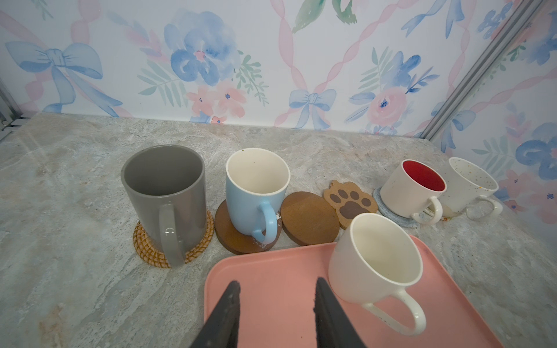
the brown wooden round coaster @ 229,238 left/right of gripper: left
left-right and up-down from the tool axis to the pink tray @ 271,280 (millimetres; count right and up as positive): (-1, -151)
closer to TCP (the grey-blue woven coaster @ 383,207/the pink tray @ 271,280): pink tray
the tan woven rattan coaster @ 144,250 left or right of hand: left
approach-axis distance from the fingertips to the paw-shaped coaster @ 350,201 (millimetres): 277
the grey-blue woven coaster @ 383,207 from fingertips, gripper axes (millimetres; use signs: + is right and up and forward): (234, -148, 277)
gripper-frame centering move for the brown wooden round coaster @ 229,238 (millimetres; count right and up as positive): (-64, -117)
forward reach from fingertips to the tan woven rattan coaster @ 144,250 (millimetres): 135
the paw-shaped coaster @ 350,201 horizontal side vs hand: right
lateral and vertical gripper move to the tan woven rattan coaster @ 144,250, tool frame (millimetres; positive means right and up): (-171, -110)
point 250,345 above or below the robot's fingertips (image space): below
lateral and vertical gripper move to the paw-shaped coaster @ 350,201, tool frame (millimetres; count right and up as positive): (161, -134)
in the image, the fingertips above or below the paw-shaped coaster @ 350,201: below
